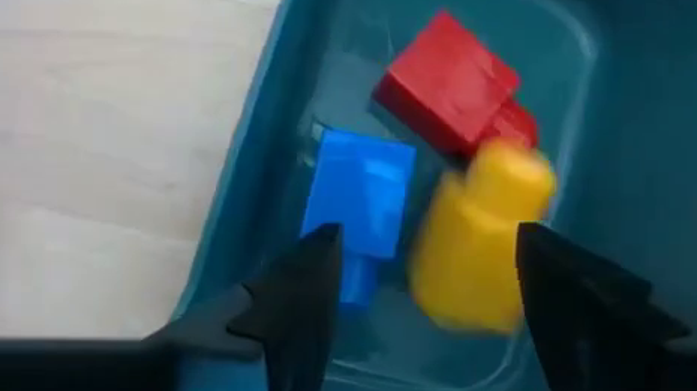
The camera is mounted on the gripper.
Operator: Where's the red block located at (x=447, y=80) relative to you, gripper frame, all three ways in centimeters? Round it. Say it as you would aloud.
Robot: right one centimetre, then up two centimetres, then forward seven centimetres
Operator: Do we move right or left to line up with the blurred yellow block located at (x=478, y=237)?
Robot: right
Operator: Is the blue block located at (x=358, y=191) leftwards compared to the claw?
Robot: yep
